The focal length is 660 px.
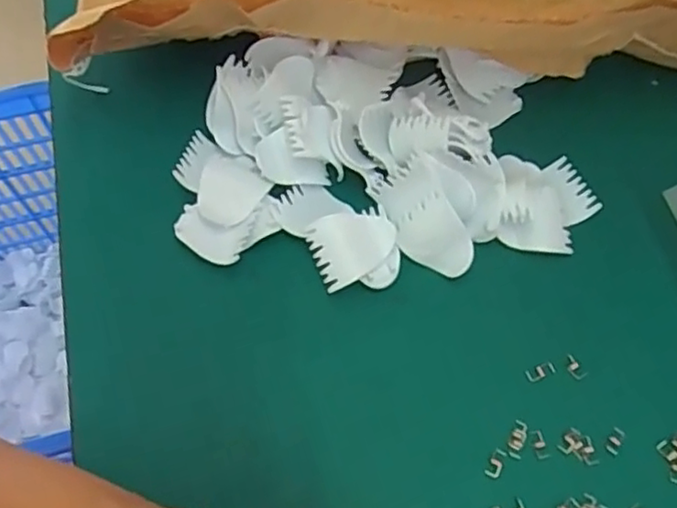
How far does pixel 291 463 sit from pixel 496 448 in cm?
10.2

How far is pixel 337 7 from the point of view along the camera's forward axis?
33.9cm

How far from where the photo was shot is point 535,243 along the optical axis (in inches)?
14.49

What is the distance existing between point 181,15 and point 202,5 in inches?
0.48

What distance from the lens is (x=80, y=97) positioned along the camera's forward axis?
40.3 centimetres

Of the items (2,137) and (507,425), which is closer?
(507,425)

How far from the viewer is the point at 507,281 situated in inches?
14.33

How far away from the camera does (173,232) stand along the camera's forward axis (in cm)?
36.3

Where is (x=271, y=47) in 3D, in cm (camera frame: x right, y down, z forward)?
(-4.0, -12.4, 39.4)

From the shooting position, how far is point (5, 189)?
0.955m

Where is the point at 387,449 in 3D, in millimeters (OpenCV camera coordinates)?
(25, 98, 327)

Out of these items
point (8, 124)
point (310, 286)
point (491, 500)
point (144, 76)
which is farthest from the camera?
point (8, 124)

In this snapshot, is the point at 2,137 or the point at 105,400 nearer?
the point at 105,400

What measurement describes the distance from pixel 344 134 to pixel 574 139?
0.155 meters

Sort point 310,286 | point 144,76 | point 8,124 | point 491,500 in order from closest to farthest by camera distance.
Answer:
1. point 491,500
2. point 310,286
3. point 144,76
4. point 8,124

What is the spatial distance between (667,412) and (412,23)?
24.0 centimetres

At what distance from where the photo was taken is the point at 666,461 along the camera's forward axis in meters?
0.323

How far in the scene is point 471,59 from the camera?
409mm

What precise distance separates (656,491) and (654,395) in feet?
0.159

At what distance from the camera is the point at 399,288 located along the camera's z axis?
359 millimetres

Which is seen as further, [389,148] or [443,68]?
[443,68]

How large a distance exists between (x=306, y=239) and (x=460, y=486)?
0.149 metres

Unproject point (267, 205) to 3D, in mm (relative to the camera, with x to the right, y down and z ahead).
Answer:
(-39, -27, 367)
